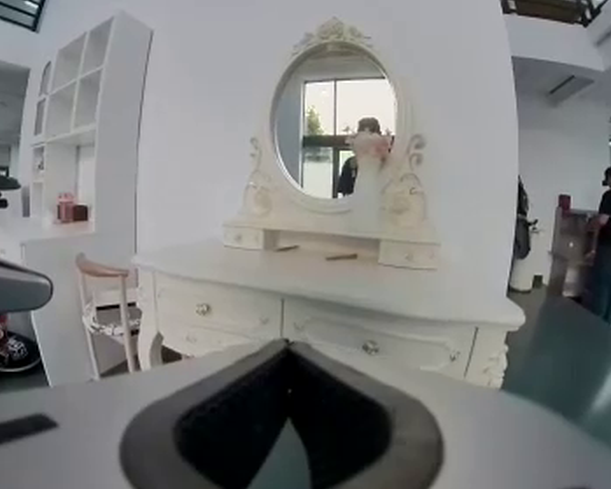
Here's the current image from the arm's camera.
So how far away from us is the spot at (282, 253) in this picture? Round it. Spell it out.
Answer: Thirty-four inches
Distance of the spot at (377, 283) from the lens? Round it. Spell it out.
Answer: Twenty-four inches
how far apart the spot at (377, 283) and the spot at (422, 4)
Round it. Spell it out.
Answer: Thirty-nine inches
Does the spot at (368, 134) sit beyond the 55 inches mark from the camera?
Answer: No
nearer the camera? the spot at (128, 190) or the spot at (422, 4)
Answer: The spot at (422, 4)
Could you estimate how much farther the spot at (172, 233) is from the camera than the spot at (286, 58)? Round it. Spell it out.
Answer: Thirteen inches
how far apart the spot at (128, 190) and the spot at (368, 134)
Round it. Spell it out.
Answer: Forty-seven inches
